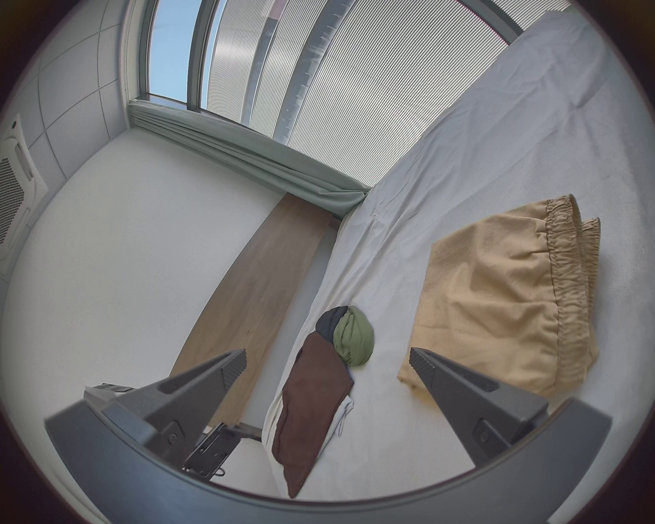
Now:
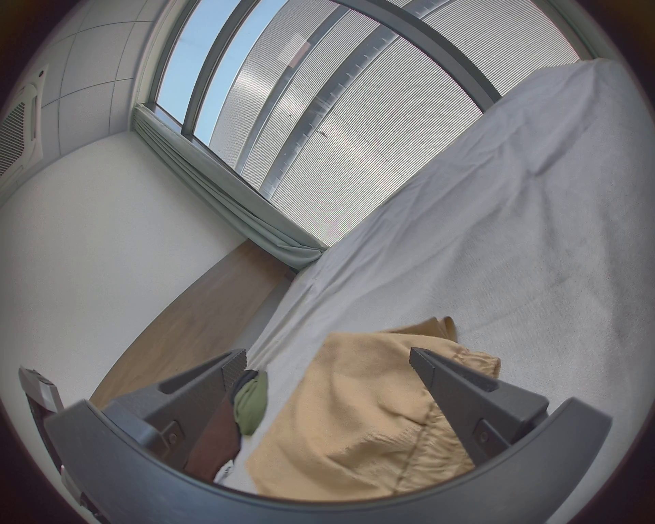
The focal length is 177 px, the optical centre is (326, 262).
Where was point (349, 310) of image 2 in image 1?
[442, 224]
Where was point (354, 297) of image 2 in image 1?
[442, 213]
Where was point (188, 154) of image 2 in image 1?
[203, 125]
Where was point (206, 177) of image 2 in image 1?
[229, 143]
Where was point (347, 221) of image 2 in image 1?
[387, 157]
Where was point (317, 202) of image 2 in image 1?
[353, 142]
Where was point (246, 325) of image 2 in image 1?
[305, 275]
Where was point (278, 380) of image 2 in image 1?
[379, 305]
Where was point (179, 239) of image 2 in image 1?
[219, 209]
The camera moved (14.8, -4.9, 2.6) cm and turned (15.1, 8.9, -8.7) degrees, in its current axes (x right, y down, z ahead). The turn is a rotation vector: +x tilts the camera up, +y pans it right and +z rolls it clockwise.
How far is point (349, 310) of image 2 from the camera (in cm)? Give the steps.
Match in image 1: (442, 224)
Lens distortion: too large to triangulate
Depth by eye ≈ 34.2 cm
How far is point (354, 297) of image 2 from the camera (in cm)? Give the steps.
Match in image 1: (442, 213)
Lens distortion: too large to triangulate
Depth by eye ≈ 36.4 cm
